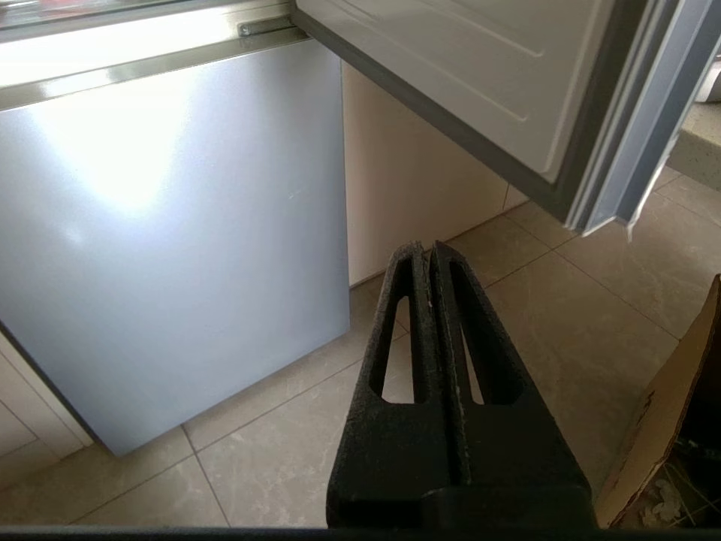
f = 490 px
how about the spot at column 215, row 424, is it farther than 200 centimeters from the camera
=> No
delta depth the spot at column 174, row 397 vs the spot at column 15, row 369? Reply in plain English.
=> Behind the spot at column 15, row 369, at a greater camera distance, sits the spot at column 174, row 397, by 15.3 centimeters.
Okay, the spot at column 378, row 253 versus the spot at column 86, row 188: which one's closer to the camera? Reply in plain English.
=> Between the spot at column 86, row 188 and the spot at column 378, row 253, the nearer to the camera turns out to be the spot at column 86, row 188.
What's the camera's distance to the spot at column 88, row 336? Reply in plain English.
=> The distance from the camera to the spot at column 88, row 336 is 84.0 centimeters.
Judging from the image, how far is the spot at column 75, row 242 from the spot at column 215, row 424? Reply in plain English.
=> Taking depth into account, the spot at column 75, row 242 and the spot at column 215, row 424 are 57.3 centimeters apart.
What's the distance to the spot at column 75, row 242 from the camera position? Reply in plain English.
=> Seen from the camera, the spot at column 75, row 242 lies at a depth of 73.3 centimeters.
